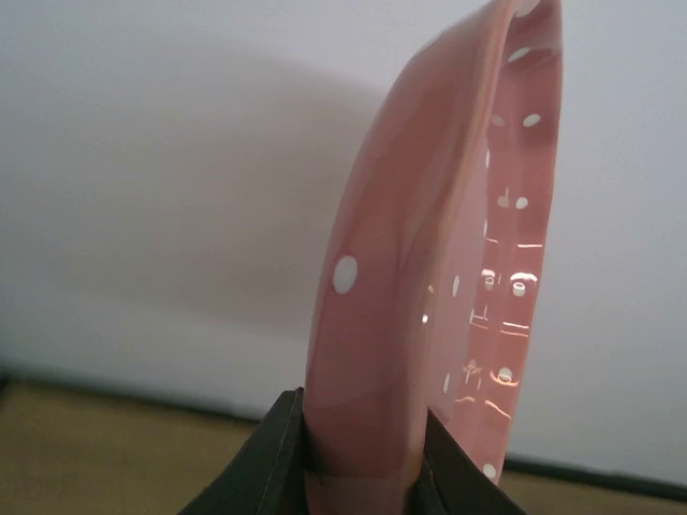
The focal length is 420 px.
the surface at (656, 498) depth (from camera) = 642 millimeters
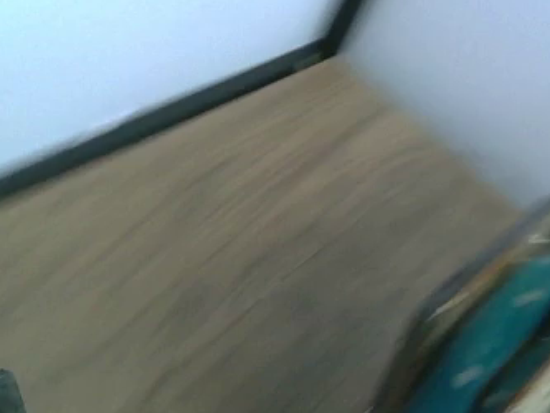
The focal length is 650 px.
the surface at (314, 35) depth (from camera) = 771 millimeters
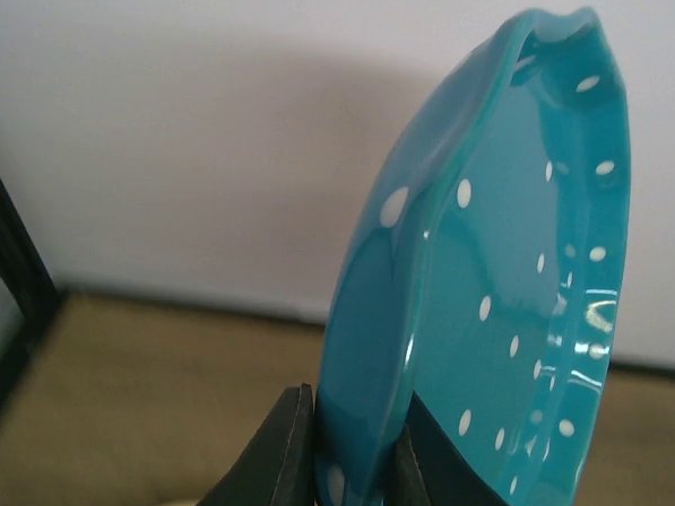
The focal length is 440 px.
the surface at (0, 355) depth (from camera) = 428 millimeters
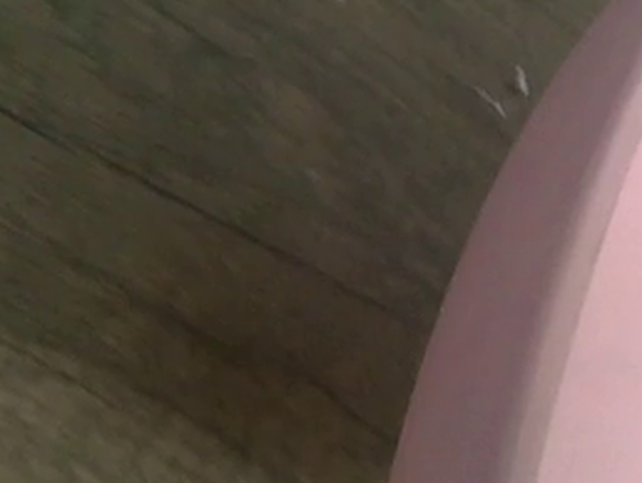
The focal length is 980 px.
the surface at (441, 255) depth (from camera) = 244 millimeters
